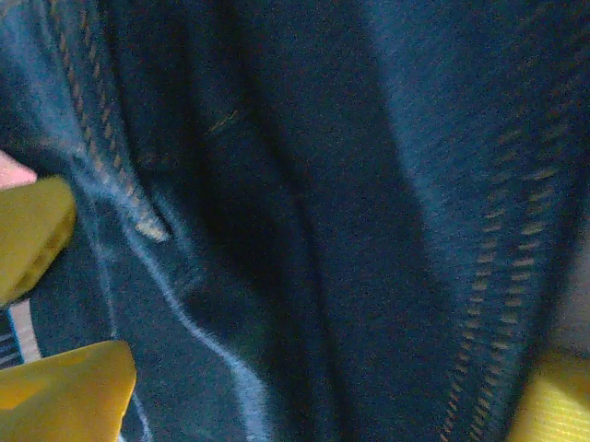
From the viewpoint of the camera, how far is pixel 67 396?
0.069m

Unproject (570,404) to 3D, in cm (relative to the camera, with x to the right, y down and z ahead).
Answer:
(4.7, 3.1, 6.1)

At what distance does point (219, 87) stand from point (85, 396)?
0.080 metres

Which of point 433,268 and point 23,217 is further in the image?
point 23,217

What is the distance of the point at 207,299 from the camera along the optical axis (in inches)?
4.03

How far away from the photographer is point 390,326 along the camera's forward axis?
0.101 m

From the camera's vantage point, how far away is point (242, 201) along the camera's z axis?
10.4cm

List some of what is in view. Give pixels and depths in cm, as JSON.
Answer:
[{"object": "denim", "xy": [332, 229], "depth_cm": 10.2}]

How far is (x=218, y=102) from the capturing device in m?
0.097

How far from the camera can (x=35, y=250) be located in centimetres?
17.3

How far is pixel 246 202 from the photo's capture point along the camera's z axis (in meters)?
0.104

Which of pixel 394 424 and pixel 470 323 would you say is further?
pixel 394 424

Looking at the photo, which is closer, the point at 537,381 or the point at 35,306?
the point at 537,381

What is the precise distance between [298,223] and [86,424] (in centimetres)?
6.9

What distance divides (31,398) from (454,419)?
9.6 centimetres

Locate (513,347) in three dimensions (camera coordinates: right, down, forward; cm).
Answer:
(4.8, 2.7, 7.9)

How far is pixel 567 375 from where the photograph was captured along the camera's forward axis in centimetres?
7.0

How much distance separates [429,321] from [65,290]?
181mm
